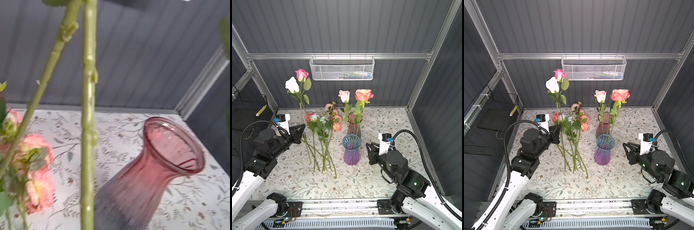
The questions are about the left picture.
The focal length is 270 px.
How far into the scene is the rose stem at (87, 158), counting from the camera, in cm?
Looks like 8.2 centimeters.
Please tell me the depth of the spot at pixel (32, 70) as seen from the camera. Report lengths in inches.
That's 24.1 inches.
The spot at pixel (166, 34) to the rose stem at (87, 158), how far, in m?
Approximately 0.706 meters.
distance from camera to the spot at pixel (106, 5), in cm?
About 59.1 centimeters.
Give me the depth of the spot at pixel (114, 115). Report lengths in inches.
It's about 30.7 inches away.
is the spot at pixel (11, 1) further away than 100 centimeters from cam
No.
